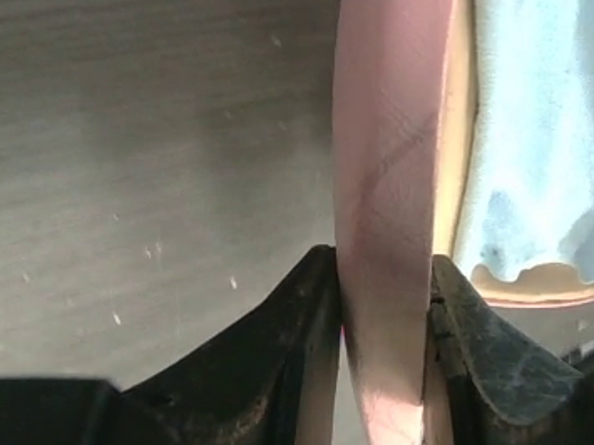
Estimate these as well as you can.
Q: I'm trying to figure out if point <7, 119> or point <104, 263> is closer to the camera. Which?
A: Point <7, 119>
Q: point <209, 372> vs point <320, 7>, which is further away
A: Point <320, 7>
Q: checking depth order, point <281, 404> or point <35, 97> nearer the camera?
A: Point <281, 404>
Q: What's the distance from my viewpoint to point <213, 214>, in m?
A: 0.195m
Q: Give the 3D distance separating point <281, 404> and point <104, 263>. (Unit: m)
A: 0.122m
Q: Checking: how far is point <7, 119> from point <213, 214>, in m?
A: 0.062m
